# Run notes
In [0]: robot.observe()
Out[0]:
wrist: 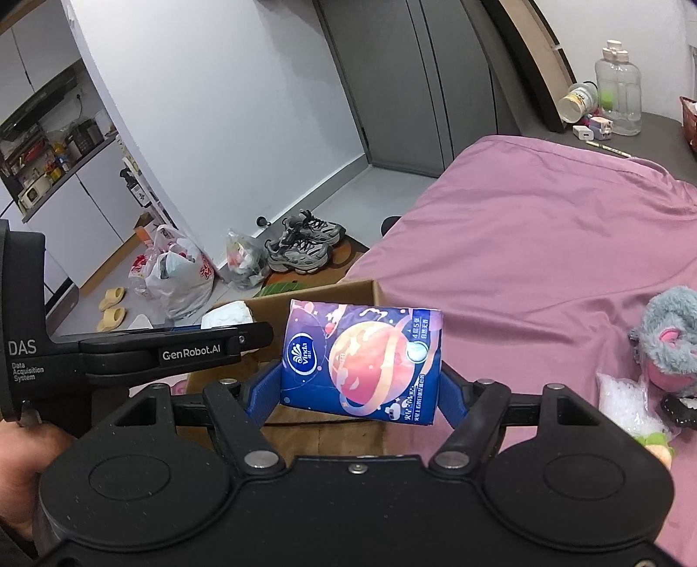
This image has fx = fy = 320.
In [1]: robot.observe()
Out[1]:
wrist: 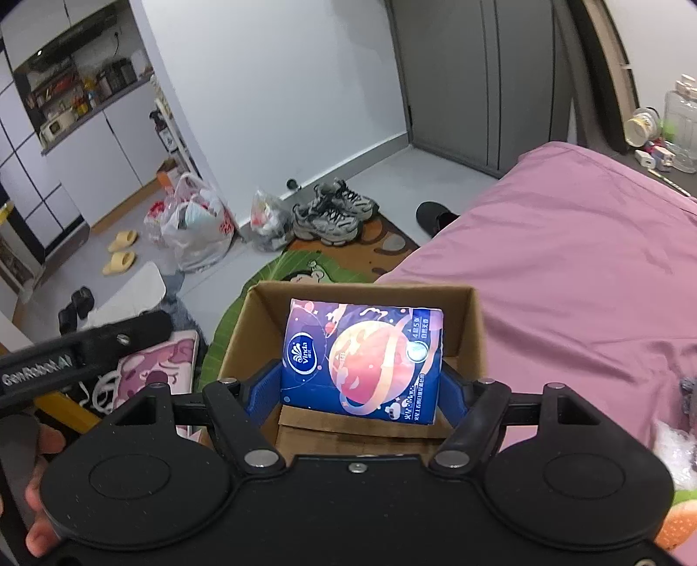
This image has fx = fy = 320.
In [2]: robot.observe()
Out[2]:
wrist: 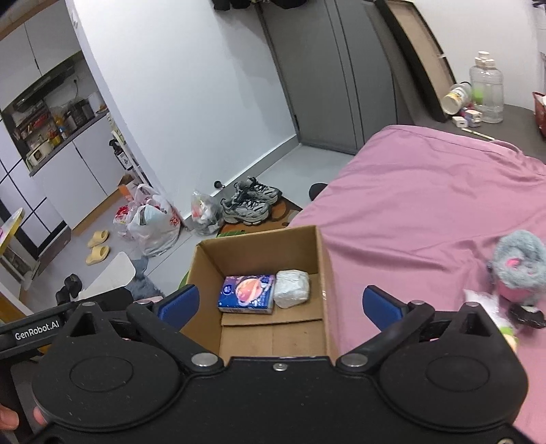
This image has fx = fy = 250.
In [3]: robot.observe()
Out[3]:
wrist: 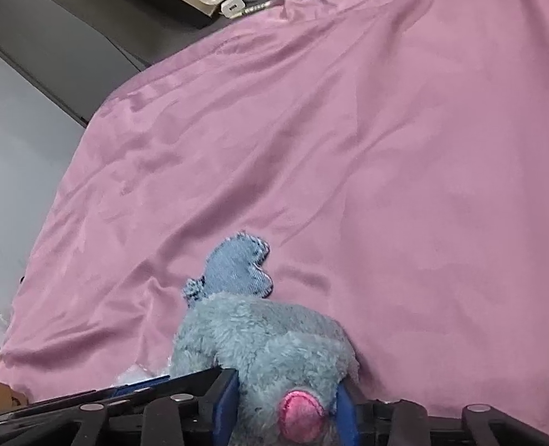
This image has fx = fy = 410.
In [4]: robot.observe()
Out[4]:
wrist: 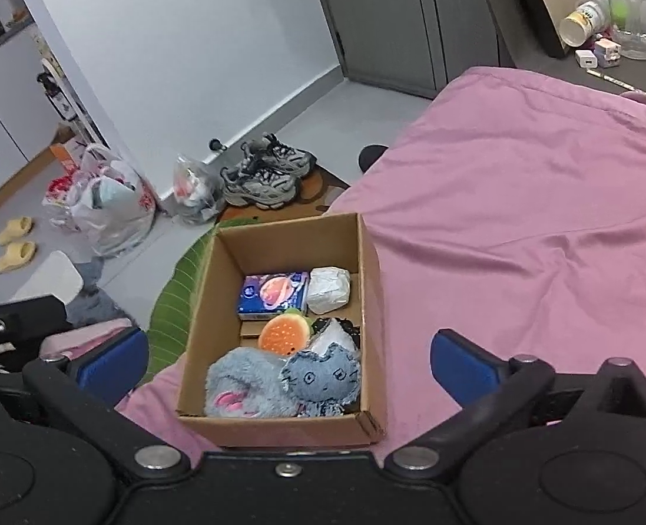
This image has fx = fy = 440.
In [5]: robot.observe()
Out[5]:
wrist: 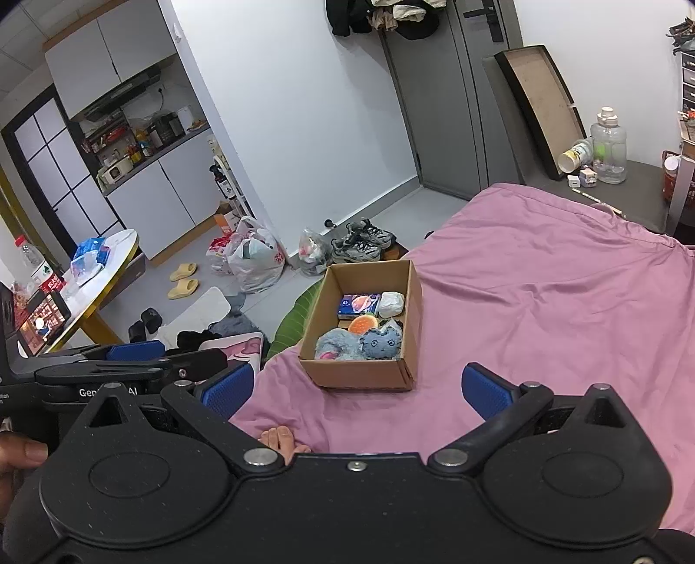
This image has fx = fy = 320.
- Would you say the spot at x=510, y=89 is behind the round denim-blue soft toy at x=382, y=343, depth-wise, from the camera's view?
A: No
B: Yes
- B
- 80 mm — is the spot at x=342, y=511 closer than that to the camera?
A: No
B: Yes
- B
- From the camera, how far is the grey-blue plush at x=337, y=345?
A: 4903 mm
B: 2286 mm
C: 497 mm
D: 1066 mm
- C
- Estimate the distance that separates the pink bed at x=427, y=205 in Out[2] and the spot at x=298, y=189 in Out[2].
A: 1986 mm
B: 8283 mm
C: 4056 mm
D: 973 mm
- D
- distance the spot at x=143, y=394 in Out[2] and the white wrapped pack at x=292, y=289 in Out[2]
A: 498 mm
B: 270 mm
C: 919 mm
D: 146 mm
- B
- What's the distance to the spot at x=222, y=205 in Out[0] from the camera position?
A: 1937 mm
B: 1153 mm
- B
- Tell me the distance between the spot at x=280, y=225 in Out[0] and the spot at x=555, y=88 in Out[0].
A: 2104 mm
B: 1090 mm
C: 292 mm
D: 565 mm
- B
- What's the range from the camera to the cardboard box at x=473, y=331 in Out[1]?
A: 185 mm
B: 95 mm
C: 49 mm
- A
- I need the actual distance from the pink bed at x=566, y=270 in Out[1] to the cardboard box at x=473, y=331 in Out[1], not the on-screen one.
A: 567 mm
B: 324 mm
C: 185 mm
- C
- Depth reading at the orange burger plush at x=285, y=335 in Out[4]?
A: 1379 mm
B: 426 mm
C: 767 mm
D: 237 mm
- B
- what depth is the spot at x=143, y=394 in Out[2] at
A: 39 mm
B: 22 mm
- A
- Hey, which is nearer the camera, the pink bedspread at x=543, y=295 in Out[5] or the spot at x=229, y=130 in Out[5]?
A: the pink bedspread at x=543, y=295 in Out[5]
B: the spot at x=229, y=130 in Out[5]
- A
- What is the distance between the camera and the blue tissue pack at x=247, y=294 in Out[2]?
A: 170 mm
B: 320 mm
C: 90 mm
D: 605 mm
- B
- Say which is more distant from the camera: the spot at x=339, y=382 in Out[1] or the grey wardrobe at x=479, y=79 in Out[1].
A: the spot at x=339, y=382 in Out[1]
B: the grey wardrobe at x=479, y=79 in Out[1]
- B
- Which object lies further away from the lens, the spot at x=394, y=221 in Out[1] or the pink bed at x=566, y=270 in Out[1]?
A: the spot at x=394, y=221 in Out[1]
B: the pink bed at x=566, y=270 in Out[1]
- A
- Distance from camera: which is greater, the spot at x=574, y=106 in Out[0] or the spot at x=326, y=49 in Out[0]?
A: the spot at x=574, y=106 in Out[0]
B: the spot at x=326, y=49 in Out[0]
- B
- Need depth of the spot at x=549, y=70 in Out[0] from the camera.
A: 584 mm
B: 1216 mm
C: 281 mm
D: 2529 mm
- A
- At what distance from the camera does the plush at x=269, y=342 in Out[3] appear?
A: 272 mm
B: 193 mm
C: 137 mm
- C
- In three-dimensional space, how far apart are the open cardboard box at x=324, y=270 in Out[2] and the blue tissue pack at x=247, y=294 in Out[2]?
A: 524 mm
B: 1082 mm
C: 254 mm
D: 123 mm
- D
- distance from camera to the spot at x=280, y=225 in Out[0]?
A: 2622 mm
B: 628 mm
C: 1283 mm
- C
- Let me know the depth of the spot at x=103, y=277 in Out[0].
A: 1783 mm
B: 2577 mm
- A
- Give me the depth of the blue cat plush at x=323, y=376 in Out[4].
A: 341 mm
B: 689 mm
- A
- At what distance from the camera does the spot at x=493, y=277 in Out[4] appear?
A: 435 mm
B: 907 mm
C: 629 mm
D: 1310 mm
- A
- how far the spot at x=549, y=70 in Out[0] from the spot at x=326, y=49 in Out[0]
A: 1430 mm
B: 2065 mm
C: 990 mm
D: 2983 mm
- C
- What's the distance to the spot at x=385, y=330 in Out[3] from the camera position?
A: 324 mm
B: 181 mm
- B
